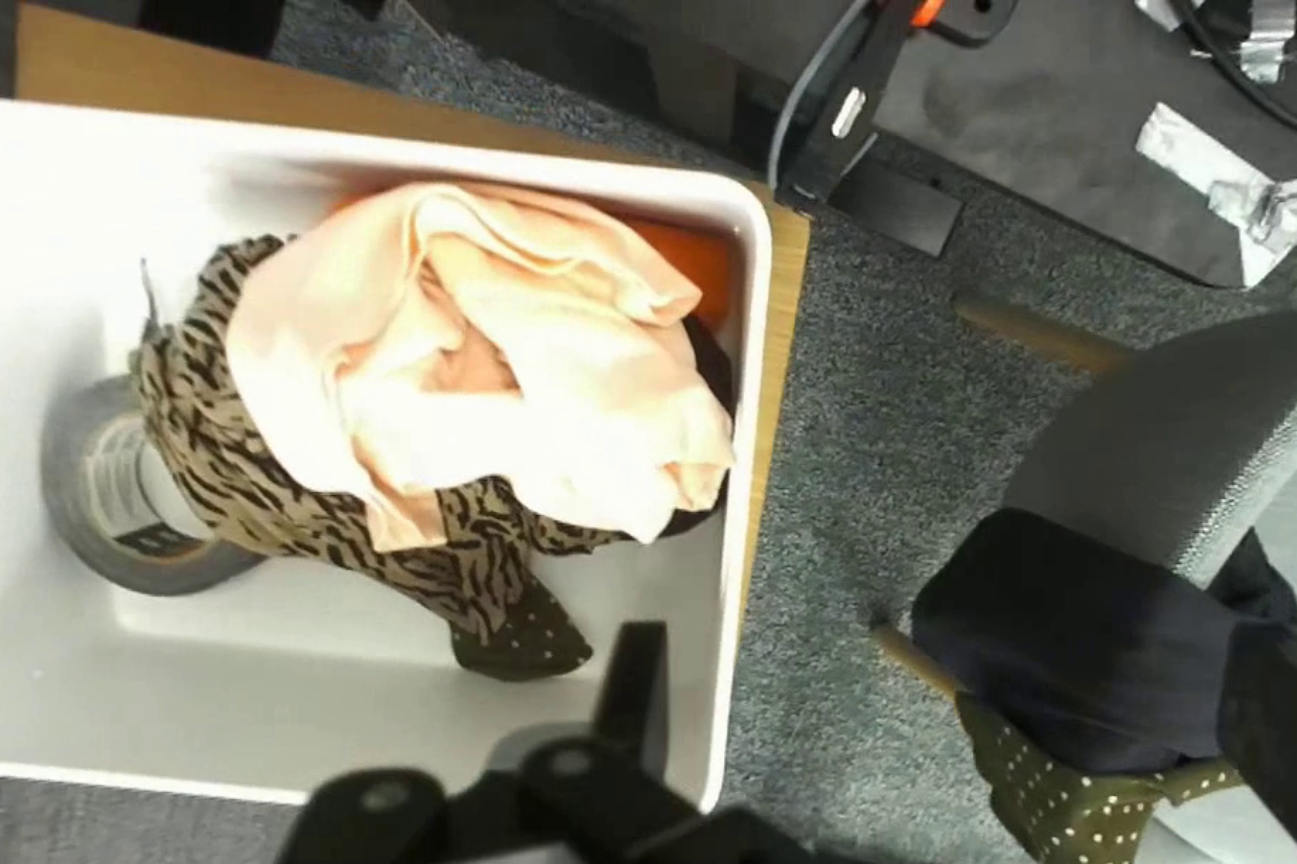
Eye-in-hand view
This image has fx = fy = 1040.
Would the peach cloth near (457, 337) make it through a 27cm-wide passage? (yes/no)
Yes
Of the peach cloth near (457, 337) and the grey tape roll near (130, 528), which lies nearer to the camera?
The peach cloth
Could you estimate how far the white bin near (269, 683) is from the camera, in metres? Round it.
0.58m
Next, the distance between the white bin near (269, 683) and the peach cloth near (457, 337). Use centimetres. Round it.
26cm
